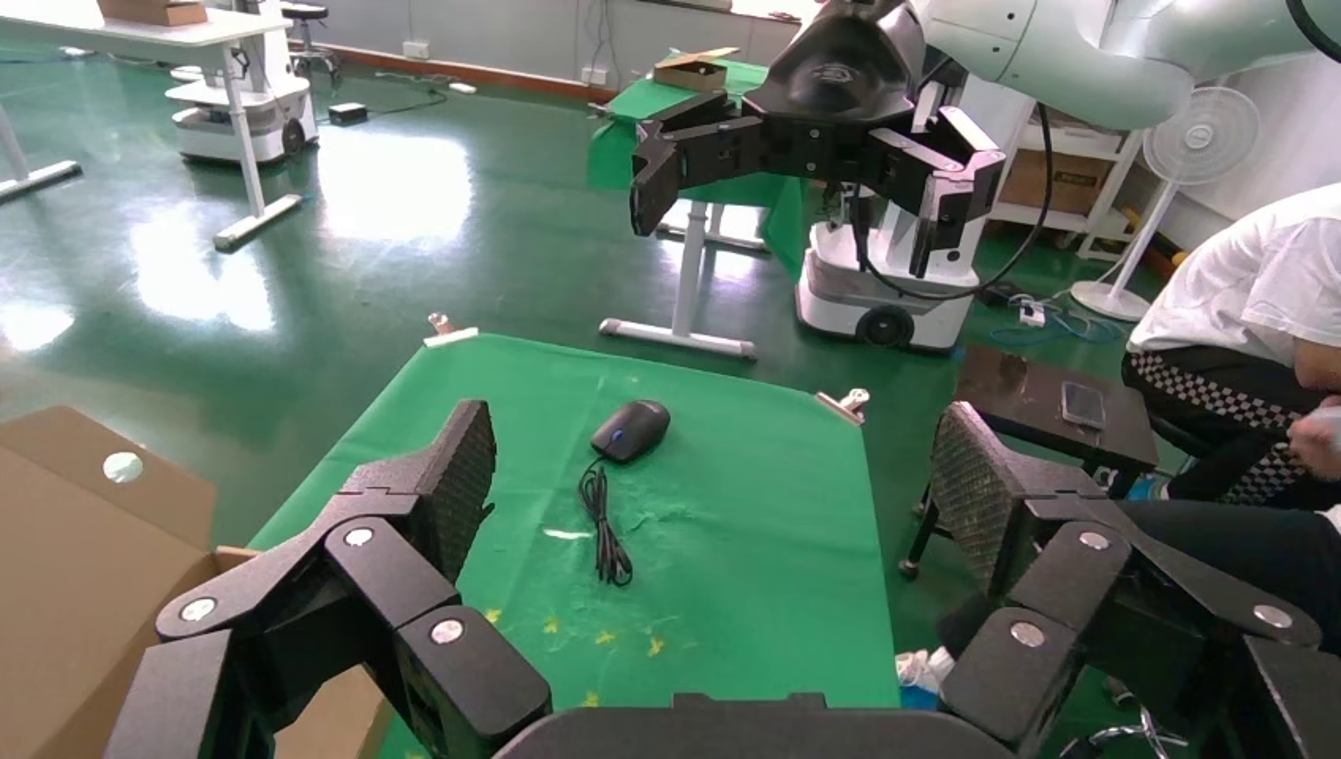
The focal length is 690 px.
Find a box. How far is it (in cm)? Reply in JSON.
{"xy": [109, 513], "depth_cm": 51.9}
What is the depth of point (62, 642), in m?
0.445
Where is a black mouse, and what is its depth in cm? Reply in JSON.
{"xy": [630, 434], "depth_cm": 82.3}
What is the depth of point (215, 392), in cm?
191.9
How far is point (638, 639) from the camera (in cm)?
60.9
